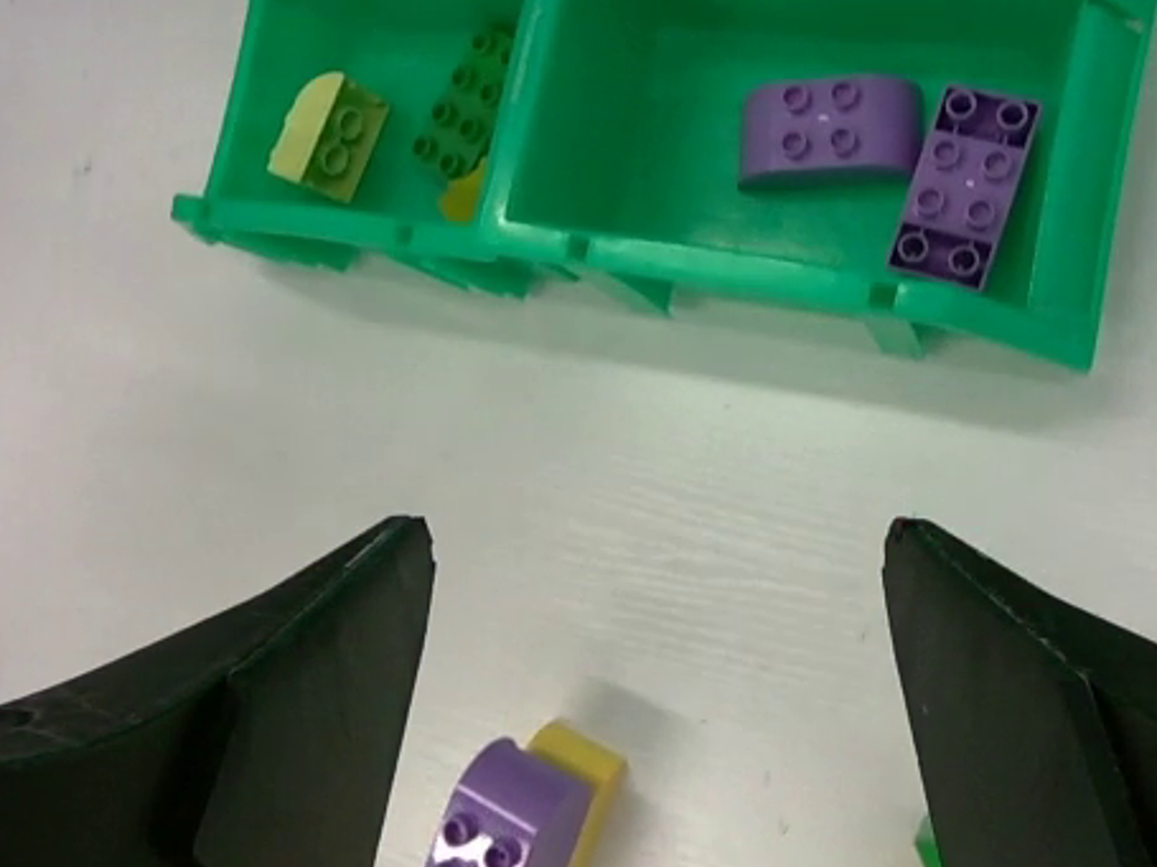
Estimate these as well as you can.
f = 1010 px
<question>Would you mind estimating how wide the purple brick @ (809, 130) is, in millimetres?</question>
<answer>34</answer>
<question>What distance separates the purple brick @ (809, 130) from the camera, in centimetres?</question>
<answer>33.1</answer>
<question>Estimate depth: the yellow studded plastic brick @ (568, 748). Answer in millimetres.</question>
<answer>350</answer>
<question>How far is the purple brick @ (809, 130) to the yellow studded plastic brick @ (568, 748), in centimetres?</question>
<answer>22.7</answer>
